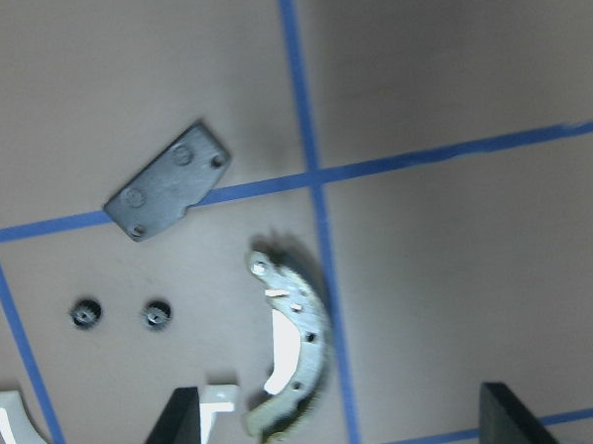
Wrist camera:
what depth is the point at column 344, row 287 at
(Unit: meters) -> 0.372
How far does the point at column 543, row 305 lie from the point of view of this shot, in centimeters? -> 37.6
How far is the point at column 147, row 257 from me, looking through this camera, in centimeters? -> 36.8
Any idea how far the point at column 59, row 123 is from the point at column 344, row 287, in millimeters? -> 250
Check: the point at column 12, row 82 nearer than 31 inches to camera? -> Yes.
